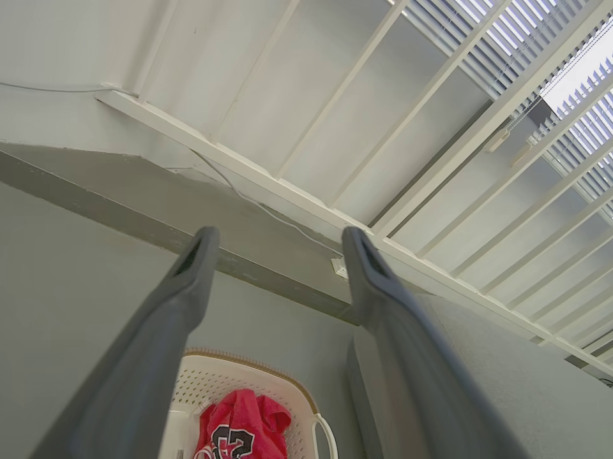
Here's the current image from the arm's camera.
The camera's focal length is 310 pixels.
**Question:** Find the distance between pixel 208,394 and the camera. Report lengths in centimeters.
**Answer:** approximately 50.8 centimetres

**Question:** Pixel 539,220 is how far from the camera? Report lengths in centimeters.
**Answer:** approximately 112.9 centimetres

**Question:** Looking at this photo, would you say pixel 564,327 is nearer to the camera than pixel 55,166?
**Answer:** no

**Question:** camera to pixel 345,146 distance pls
Report lengths in centimeters.
**Answer:** approximately 108.1 centimetres

**Question:** Which object, pixel 523,120 or pixel 543,314, has more distance to the camera?
**Answer:** pixel 543,314

